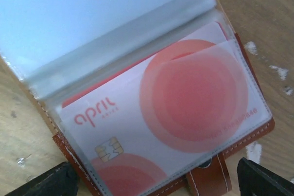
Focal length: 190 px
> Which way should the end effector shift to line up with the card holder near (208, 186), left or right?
Right.
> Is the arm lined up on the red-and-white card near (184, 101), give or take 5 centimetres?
Yes.
